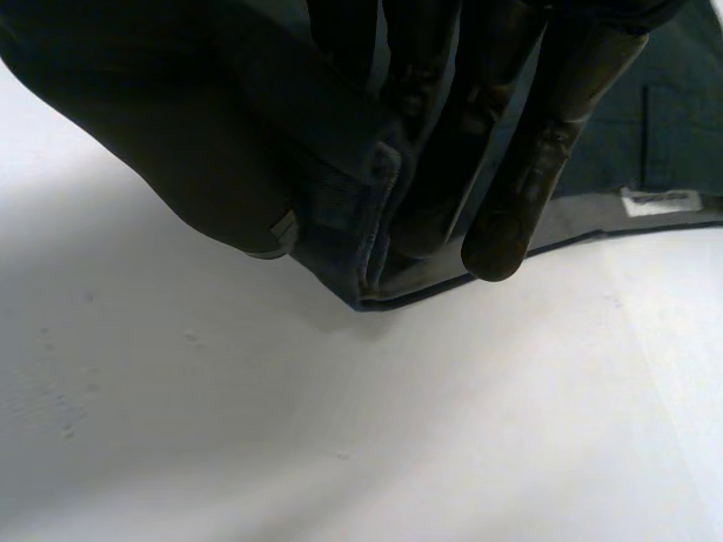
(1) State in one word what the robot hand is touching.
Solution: Fabric
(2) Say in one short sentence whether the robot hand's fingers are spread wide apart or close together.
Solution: The fingers are close together, with only narrow gaps between them.
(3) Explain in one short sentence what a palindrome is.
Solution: A palindrome is a word or phrase that reads the same forwards and backwards.
(4) What's the distance to the white label at [662, 201] from the camera position?
Solution: 0.27 m
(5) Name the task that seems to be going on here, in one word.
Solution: Folding
